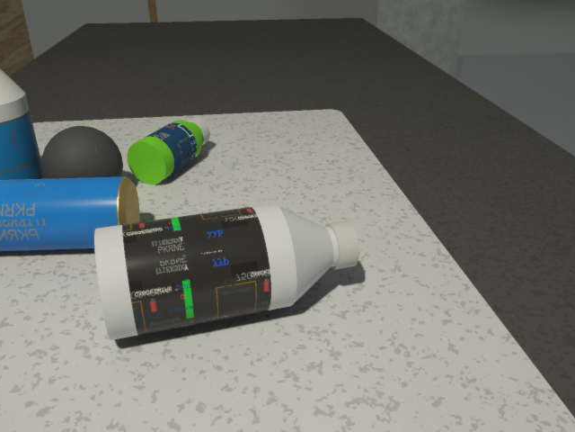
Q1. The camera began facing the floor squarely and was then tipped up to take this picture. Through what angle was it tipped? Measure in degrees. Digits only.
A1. 61

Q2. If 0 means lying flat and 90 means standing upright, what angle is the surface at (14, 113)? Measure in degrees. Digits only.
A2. 90

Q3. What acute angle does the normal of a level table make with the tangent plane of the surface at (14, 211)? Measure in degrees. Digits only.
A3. 33

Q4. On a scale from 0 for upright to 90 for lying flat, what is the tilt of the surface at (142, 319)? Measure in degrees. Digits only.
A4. 11

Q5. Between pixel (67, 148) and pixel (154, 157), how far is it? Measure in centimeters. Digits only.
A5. 8.1

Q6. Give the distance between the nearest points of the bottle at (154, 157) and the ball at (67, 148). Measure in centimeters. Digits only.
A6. 1.4

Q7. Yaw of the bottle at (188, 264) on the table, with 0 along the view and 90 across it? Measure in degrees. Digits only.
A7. 73

